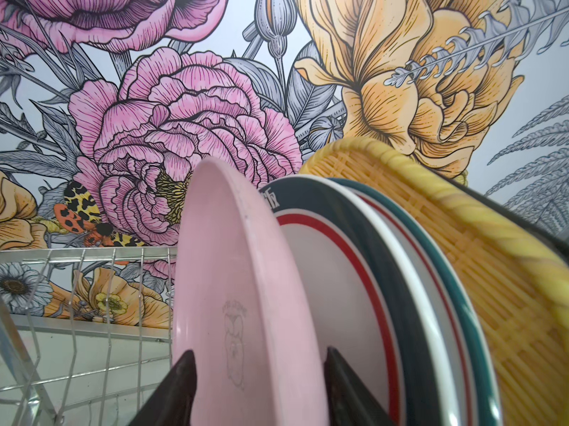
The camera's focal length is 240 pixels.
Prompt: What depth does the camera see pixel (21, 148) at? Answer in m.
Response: 0.286 meters, roughly.

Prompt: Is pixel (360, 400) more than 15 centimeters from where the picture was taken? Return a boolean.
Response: false

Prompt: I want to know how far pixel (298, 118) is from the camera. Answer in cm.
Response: Maybe 33.6 centimeters.

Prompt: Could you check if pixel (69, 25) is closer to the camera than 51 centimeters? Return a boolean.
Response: true

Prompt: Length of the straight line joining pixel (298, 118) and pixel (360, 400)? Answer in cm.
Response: The distance is about 31.8 centimeters.

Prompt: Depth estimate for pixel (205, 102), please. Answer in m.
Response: Approximately 0.305 meters.

